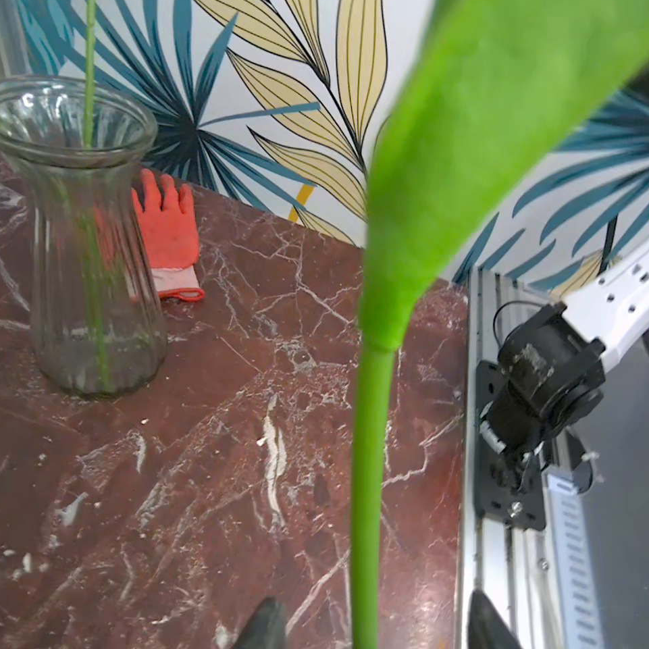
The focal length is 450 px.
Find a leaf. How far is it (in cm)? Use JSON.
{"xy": [362, 40], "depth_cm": 57.1}
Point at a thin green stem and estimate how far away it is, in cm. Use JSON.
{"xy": [362, 487], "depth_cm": 7.0}
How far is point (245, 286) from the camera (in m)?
0.552
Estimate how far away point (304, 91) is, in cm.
61.9
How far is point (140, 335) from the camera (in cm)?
38.7
